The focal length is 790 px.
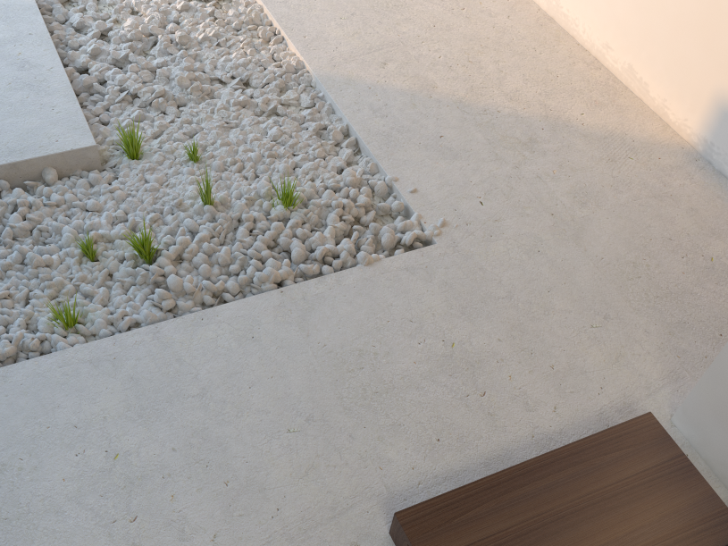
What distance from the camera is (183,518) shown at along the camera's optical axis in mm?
1703

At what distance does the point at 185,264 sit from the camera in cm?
225

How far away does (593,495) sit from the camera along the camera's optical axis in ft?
5.68

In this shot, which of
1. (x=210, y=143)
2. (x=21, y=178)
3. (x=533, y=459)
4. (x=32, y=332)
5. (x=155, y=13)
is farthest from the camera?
(x=155, y=13)

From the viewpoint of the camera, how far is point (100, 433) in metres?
1.83

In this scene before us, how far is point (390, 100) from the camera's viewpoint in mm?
2875

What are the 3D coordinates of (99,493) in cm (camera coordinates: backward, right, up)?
(-173, -60, -50)

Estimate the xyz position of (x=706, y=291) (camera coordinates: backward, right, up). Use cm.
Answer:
(-236, 100, -6)

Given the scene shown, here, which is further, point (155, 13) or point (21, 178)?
point (155, 13)

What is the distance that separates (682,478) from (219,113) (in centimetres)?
187

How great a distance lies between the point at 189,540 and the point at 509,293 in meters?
1.13

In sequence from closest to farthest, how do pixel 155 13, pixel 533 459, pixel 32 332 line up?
1. pixel 533 459
2. pixel 32 332
3. pixel 155 13

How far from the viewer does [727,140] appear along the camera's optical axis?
271 centimetres

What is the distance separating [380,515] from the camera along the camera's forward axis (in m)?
1.76

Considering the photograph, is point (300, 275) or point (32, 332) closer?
point (32, 332)

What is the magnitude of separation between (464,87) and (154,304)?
1455mm

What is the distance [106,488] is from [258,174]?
46.3 inches

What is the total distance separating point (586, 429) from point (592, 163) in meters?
1.08

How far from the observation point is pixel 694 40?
9.01 ft

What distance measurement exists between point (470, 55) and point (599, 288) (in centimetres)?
121

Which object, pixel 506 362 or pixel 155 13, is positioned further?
pixel 155 13

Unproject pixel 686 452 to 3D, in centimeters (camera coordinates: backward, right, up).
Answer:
(-196, 81, -45)

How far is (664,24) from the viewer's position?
285 centimetres
